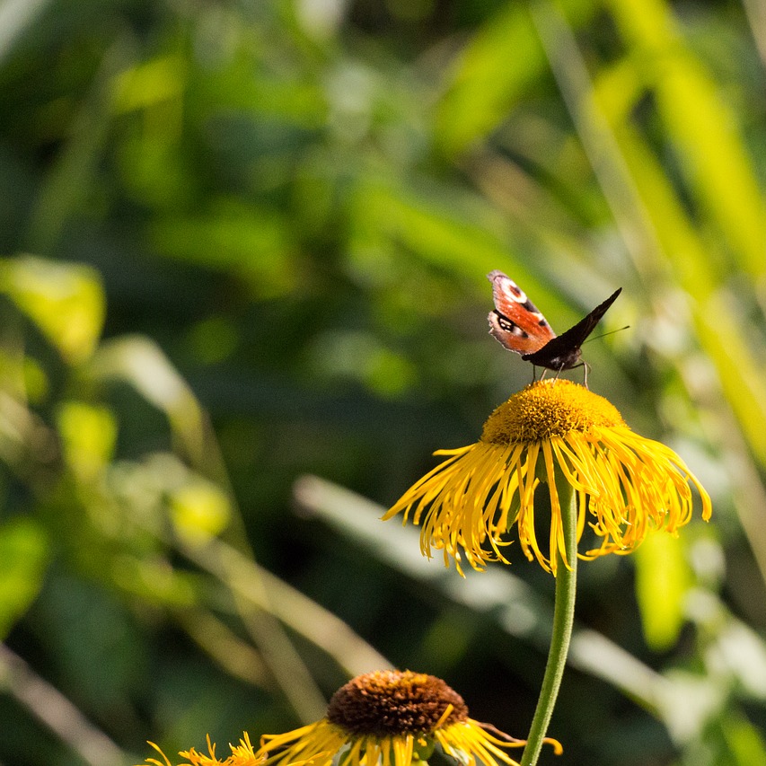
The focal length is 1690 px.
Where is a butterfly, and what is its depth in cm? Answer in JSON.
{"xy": [537, 329], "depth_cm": 42.3}
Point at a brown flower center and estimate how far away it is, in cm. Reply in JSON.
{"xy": [394, 704], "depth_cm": 36.2}
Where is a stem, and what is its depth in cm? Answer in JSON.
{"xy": [557, 628], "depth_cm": 34.7}
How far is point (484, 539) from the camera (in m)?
0.381
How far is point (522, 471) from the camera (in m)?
0.382
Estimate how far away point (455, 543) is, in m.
0.377
